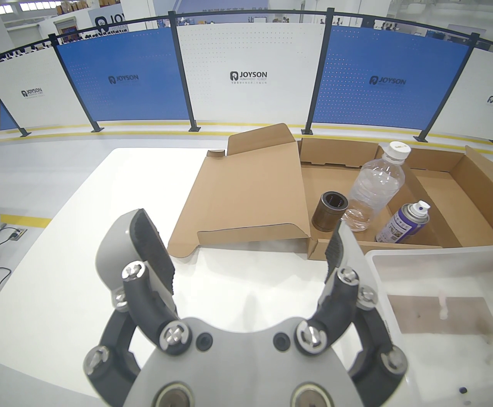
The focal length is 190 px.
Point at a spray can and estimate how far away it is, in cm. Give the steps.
Location: (404, 226)
Edge pixels: (394, 214), (414, 234)
Size in pixels = sqrt((414 - 394)^2 + (234 - 214)^2) = 28 px
True size: about 4.5 cm
Depth = focal length * true size / size in pixels = 190 * 4.5 / 28 = 30.5 cm
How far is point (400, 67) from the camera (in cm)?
172.7
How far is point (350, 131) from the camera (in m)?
2.285
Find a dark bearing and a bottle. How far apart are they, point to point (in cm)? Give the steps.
Dark bearing: pixel (329, 211), depth: about 33.6 cm
Bottle: pixel (375, 193), depth: about 29.7 cm
Offset across the image: about 6.8 cm
Depth offset = 33.6 - 29.7 = 3.9 cm
Total distance = sqrt(offset across the image^2 + depth offset^2) = sqrt(6.8^2 + 3.9^2) = 7.8 cm
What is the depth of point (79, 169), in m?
1.976
